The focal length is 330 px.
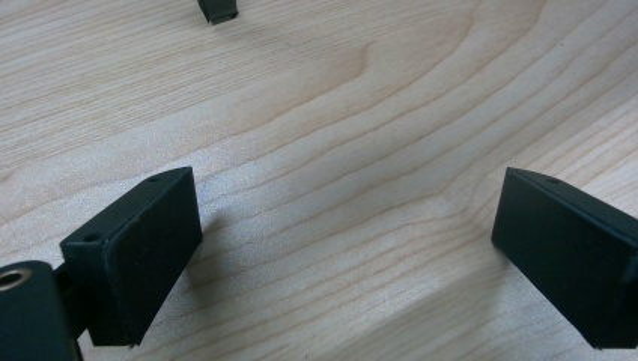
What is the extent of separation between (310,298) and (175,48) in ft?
0.440

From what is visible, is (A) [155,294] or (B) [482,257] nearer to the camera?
(A) [155,294]

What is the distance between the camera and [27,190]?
0.128m

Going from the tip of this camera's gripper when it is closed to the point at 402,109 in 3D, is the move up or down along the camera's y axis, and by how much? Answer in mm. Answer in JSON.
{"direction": "up", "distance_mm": 40}

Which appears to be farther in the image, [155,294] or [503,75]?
[503,75]

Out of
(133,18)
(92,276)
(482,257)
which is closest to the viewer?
(92,276)

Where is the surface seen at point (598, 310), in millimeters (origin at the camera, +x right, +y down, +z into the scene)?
(58, 27, 68)

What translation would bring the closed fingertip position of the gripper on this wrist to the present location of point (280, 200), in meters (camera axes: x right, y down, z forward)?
(-0.025, 0.000, 0.015)

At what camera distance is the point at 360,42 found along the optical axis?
0.163 meters

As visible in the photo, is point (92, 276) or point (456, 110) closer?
point (92, 276)

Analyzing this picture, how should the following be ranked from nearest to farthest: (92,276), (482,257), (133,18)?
1. (92,276)
2. (482,257)
3. (133,18)

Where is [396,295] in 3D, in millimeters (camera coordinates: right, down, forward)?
(27, 40, 114)

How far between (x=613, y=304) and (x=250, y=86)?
0.469 ft

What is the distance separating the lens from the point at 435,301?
4.46 inches

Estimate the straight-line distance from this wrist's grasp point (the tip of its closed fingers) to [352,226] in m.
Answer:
0.015

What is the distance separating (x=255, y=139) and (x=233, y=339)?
0.253 ft

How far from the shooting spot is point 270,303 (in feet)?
0.368

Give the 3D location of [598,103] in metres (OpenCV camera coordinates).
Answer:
(0.129, -0.036, 0.150)

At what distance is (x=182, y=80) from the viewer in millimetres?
152

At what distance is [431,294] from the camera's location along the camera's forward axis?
11.4 centimetres

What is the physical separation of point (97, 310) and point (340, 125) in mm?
109

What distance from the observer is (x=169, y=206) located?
79mm

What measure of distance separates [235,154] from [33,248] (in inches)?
3.14

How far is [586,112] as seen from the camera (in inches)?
5.82

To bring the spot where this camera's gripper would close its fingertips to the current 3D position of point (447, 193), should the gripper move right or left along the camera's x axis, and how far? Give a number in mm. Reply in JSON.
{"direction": "right", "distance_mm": 42}

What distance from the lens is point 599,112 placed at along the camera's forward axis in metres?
0.148

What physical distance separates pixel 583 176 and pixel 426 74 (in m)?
0.079
